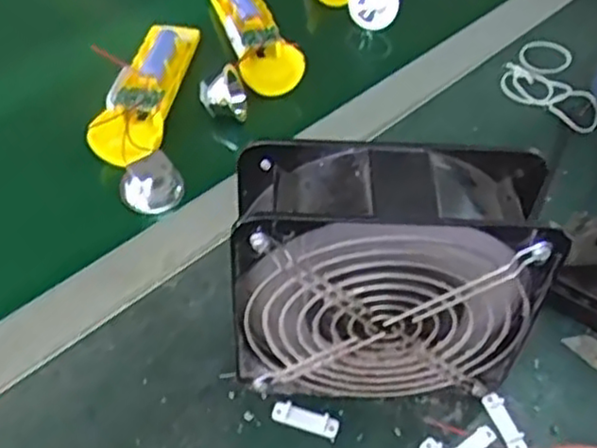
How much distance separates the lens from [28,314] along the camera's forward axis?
1.485ft

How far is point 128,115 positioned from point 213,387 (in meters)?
0.23

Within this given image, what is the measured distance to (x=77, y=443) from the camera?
38.6cm

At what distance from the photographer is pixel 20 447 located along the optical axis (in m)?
0.38

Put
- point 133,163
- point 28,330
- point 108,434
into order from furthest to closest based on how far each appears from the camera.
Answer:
point 133,163, point 28,330, point 108,434

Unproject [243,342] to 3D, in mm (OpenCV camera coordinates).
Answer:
(-29, 61, 372)

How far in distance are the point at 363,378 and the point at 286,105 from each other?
0.29 metres

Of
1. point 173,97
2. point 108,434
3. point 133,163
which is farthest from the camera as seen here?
point 173,97

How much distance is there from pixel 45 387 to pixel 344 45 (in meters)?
0.46

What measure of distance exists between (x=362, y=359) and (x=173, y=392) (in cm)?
11.2

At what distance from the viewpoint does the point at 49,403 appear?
15.71 inches

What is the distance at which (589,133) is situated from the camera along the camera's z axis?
22.57 inches

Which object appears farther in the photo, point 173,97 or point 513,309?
point 173,97

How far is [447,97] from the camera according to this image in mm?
629

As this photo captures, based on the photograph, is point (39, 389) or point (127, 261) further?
point (127, 261)

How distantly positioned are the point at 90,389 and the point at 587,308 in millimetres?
305

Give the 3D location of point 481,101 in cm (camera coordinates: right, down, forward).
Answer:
(16.0, -10.7, 62.3)

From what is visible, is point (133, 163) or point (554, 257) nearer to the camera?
point (554, 257)

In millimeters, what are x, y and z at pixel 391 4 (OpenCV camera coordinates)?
(87, -204, 664)

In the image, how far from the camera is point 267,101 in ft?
1.97

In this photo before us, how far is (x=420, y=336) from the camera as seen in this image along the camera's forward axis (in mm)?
359

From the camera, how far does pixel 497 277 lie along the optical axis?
32.0 centimetres

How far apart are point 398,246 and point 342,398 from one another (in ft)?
0.44
